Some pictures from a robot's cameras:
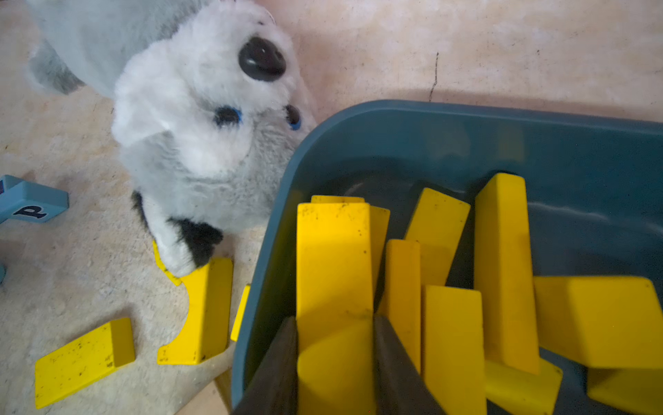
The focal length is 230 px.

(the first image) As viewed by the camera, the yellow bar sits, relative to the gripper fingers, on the right.
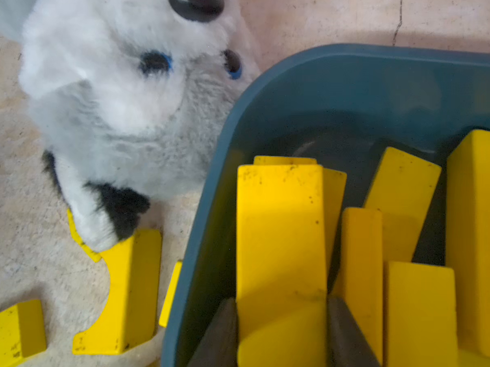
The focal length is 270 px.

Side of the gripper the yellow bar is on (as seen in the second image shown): right
